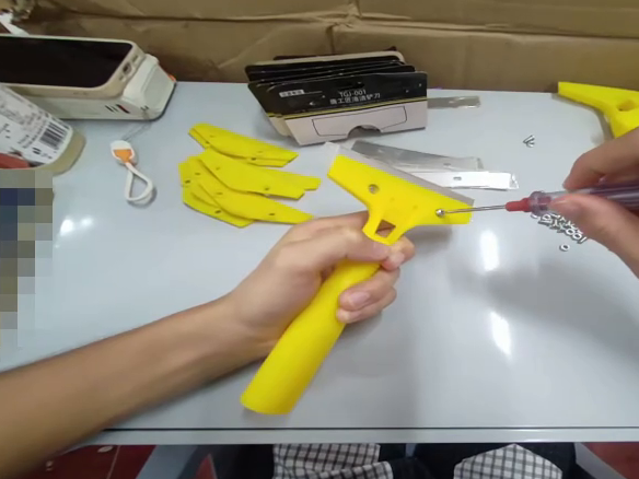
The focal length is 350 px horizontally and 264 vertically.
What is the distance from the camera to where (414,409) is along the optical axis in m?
0.205

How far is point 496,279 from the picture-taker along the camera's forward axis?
0.754ft

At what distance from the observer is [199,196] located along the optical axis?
32.5 centimetres

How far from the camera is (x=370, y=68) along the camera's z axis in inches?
10.07

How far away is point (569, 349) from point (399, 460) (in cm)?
37.4

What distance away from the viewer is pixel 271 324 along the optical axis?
195 millimetres

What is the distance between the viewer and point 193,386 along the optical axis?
0.230 meters

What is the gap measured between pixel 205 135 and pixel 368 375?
0.295m

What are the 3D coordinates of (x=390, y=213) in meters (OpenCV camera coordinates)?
(0.042, -0.020, 0.205)

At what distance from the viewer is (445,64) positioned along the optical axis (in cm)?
32.2

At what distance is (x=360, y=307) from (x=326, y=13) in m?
0.322

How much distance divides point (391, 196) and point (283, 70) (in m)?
0.157

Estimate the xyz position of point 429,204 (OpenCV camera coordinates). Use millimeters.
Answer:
(68, -30, 209)

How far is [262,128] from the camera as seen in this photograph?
351mm

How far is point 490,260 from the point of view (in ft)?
0.781

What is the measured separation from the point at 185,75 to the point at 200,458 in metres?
0.549

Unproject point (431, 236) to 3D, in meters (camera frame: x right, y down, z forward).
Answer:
(0.085, -0.003, 0.255)

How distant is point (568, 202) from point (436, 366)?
16.2cm
